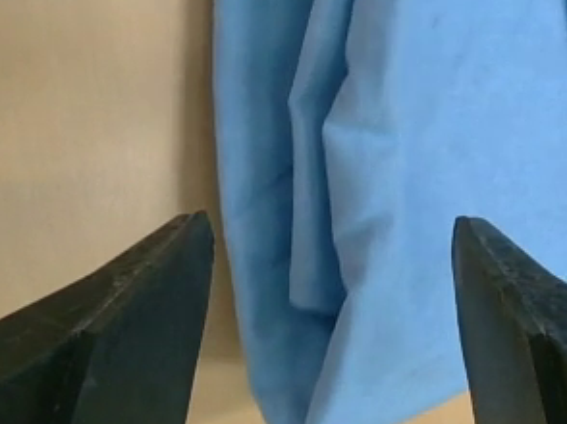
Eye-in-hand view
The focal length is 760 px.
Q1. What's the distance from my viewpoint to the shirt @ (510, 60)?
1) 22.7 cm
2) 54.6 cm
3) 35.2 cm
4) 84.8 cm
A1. 1)

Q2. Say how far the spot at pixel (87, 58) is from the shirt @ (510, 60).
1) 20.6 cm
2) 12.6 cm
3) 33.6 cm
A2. 2)

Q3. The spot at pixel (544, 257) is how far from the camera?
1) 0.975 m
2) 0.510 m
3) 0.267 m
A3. 3)

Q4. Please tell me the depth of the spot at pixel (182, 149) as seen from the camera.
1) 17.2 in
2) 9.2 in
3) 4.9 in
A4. 2)

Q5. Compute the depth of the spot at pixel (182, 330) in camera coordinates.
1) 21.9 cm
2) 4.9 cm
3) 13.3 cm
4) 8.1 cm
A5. 3)

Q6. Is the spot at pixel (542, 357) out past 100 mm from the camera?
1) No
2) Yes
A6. 1)

